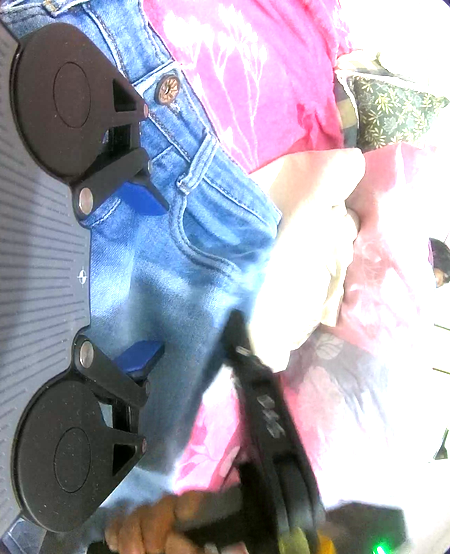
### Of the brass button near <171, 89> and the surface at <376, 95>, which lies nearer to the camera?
the brass button near <171, 89>

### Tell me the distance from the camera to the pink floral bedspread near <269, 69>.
about 19.9 cm

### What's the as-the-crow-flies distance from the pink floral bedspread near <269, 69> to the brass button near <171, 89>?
about 15.7 cm

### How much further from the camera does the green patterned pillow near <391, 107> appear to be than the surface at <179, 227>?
about 16.1 cm

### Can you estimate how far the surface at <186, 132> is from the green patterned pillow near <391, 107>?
about 44.5 cm

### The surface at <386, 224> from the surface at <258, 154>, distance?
about 20.5 cm

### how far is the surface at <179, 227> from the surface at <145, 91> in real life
about 8.7 cm

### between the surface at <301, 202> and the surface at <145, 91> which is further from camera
the surface at <301, 202>

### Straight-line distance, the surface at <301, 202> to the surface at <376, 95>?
about 33.4 cm

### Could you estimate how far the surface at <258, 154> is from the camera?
about 23.2 cm

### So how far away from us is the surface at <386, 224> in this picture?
about 29.8 cm

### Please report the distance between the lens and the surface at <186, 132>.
about 14.1 cm

